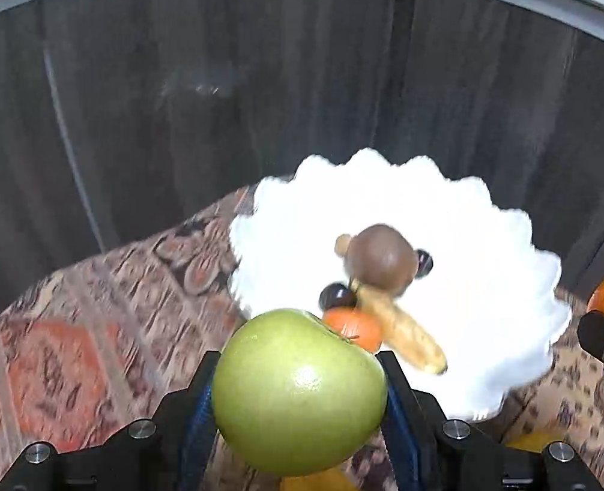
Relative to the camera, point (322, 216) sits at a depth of 36 cm.
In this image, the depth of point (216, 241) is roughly 37 cm.
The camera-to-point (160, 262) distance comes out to 34 cm.
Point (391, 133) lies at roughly 55 cm from the camera.
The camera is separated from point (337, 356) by 9 cm.
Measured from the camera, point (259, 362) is 8 cm away.
